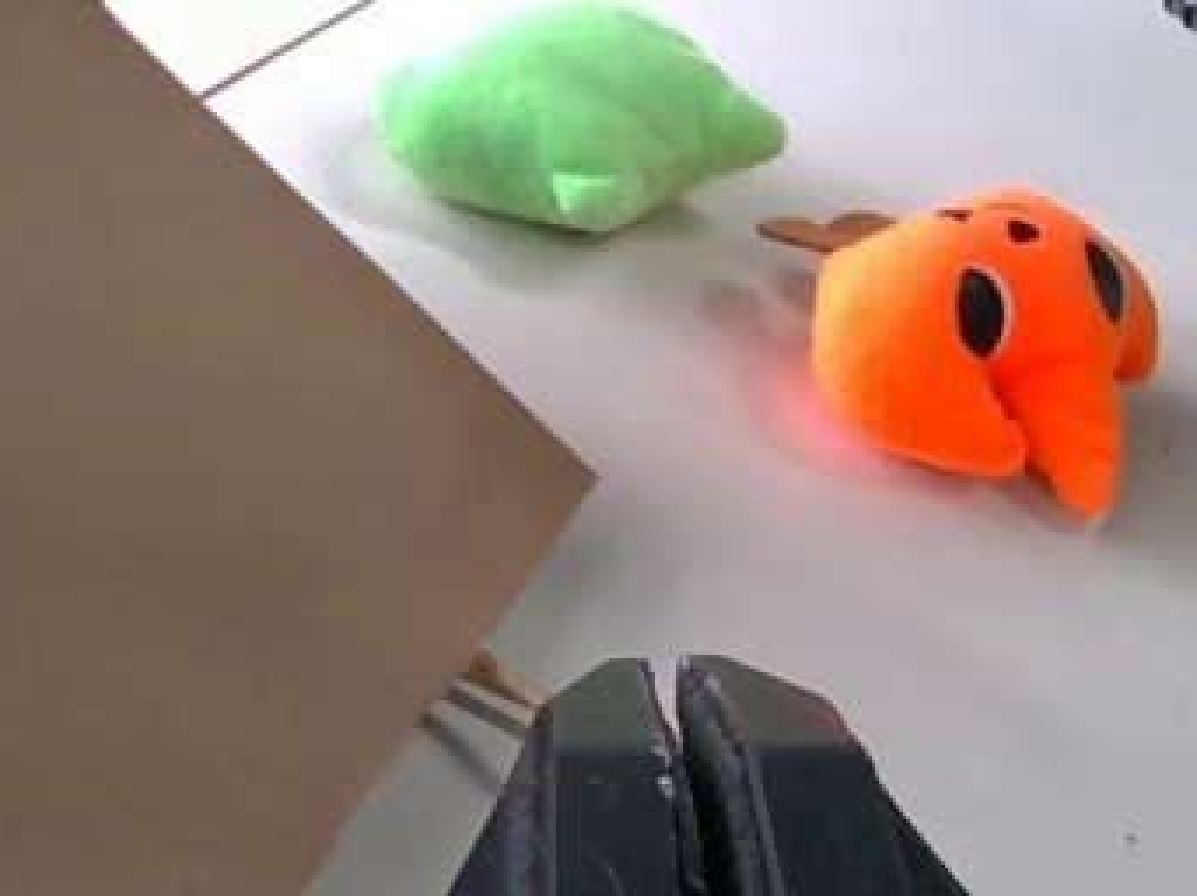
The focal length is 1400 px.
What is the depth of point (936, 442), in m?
0.329
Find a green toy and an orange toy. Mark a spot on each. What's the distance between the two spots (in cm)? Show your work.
Green toy: at (575, 117), depth ≈ 35.3 cm
Orange toy: at (981, 327), depth ≈ 32.5 cm
Gap in the image plane ≈ 11.1 cm
Depth gap = 35.3 - 32.5 = 2.8 cm
Distance = √(gap in the image plane² + depth gap²) = √(11.1² + 2.8²) = 11.4 cm
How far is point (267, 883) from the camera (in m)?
0.219
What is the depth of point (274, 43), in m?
0.428
